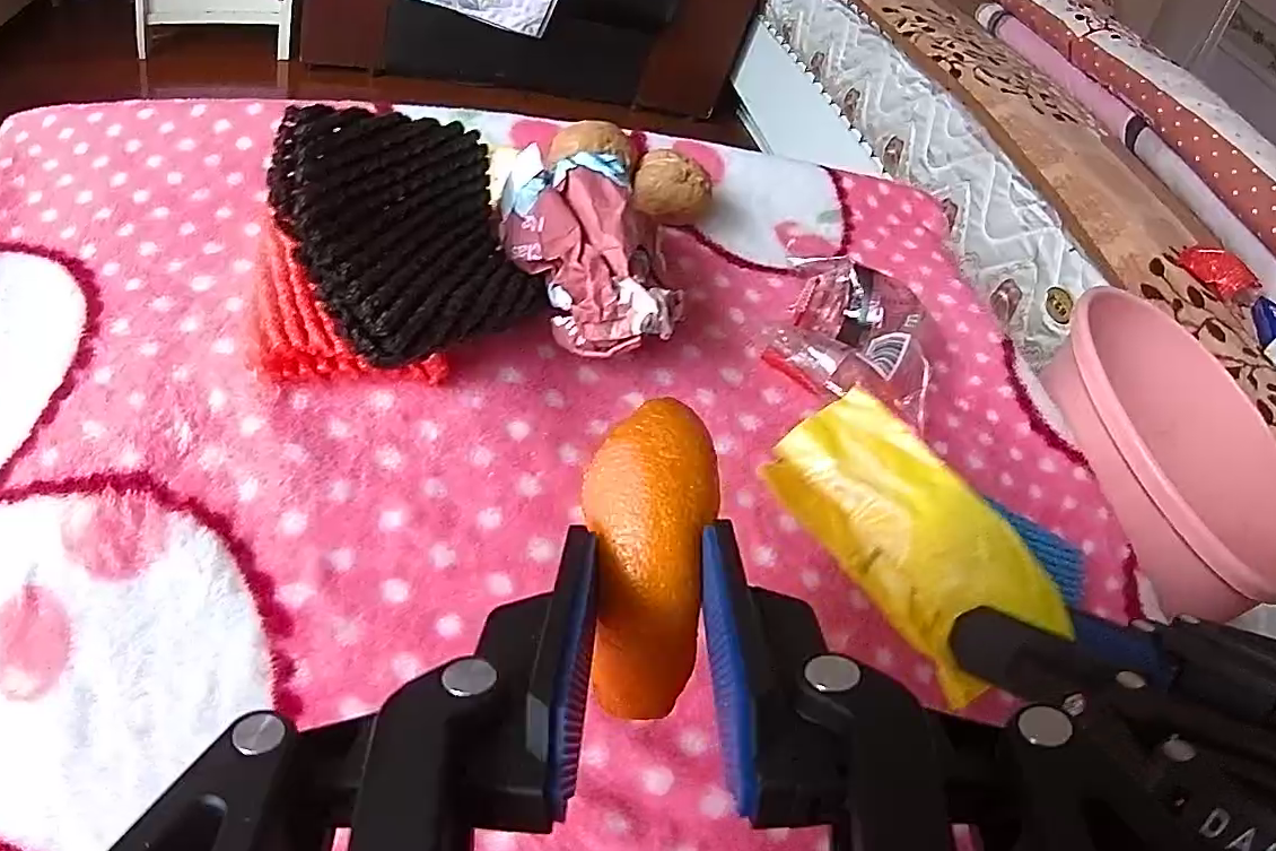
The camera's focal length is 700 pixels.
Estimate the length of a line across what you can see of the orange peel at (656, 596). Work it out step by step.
True span ≈ 6.3 cm
Endpoints: (644, 402), (664, 717)
Apparent span = √((664 - 644)² + (717 - 402)²) = 316 px
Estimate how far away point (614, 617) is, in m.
0.114
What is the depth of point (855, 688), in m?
0.074
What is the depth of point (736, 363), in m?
0.268
